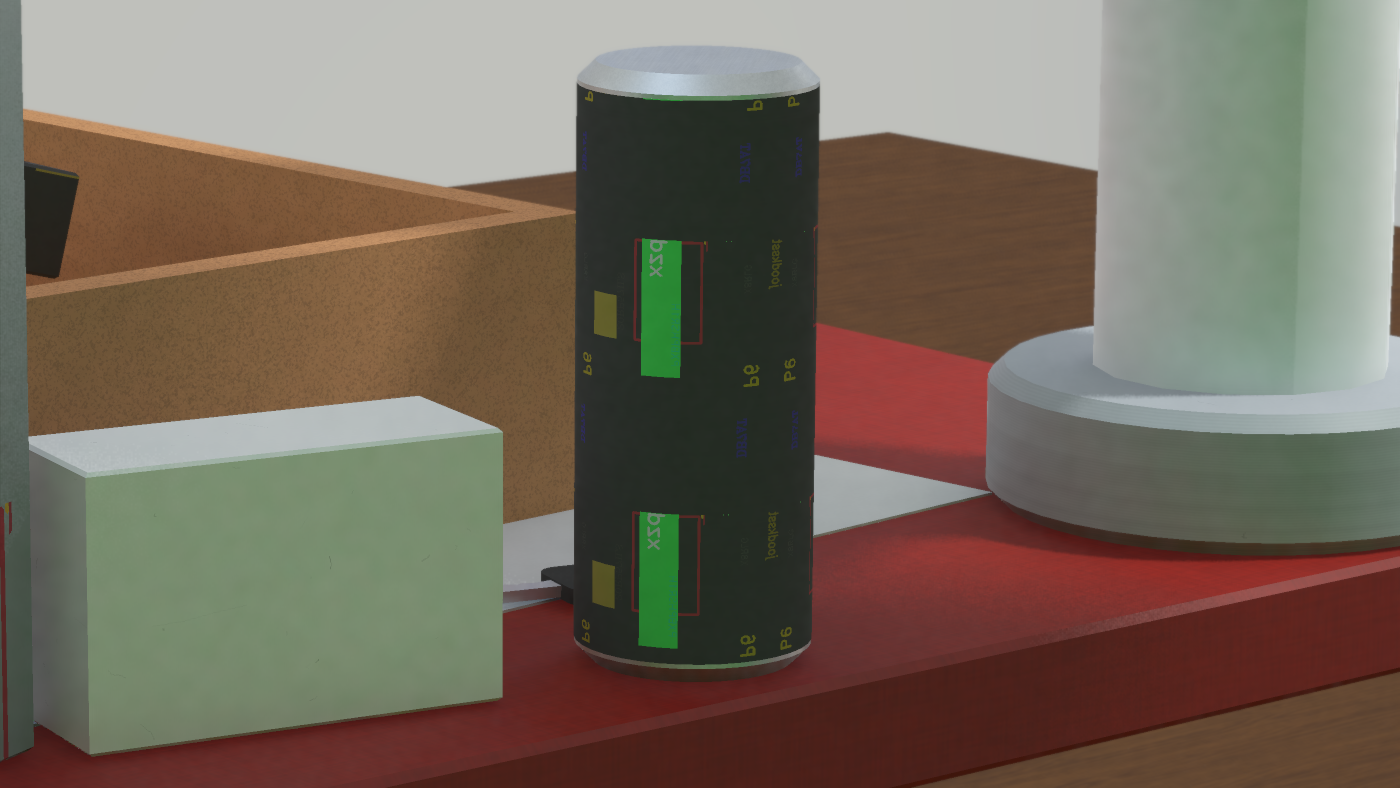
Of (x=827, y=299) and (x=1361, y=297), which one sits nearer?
(x=1361, y=297)

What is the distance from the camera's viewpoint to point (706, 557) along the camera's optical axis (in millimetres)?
1099

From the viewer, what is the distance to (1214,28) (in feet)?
4.031

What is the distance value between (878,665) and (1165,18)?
20.1cm

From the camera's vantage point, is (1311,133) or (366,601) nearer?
(366,601)

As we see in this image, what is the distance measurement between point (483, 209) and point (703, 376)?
0.605ft

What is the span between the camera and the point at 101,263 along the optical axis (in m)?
1.375

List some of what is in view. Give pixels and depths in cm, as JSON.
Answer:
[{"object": "can", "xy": [695, 360], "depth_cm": 109.0}]

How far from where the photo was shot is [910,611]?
1.172 meters

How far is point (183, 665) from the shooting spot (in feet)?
3.444

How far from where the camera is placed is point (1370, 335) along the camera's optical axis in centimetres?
125.7

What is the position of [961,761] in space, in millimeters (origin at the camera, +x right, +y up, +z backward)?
(59, -83, -1141)

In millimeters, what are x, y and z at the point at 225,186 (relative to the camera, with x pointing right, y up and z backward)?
(-125, 55, -1333)

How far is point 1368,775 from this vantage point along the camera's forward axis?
4174mm

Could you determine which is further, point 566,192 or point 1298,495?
point 566,192

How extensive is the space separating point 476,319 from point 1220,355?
18.3 cm

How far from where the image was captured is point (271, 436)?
106.7cm

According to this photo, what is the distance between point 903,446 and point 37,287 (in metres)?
0.286
